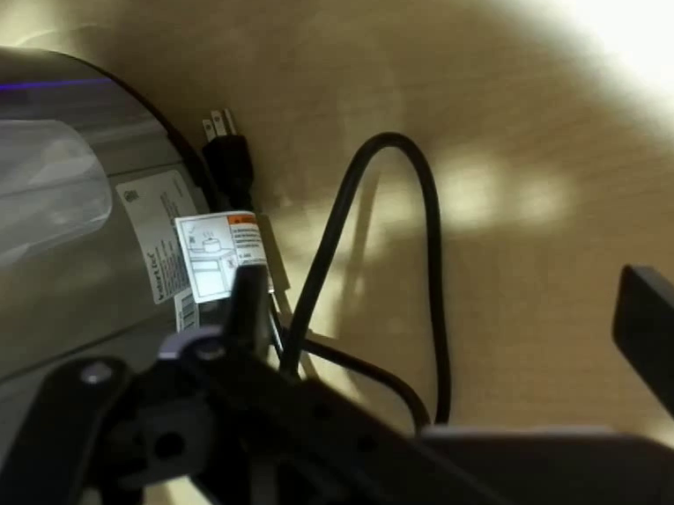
How far is point (19, 288) from where the picture was taken?
=> 229 mm
Which object has the greater depth, point (533, 502) or point (205, 247)?
=> point (205, 247)
In this picture, how far from the camera is point (341, 40)?
=> 357 mm
Need depth of point (380, 62) from the camera.
=> 353 mm
Which sits closer to the camera, point (203, 128) or point (8, 310), in this frame?
=> point (8, 310)
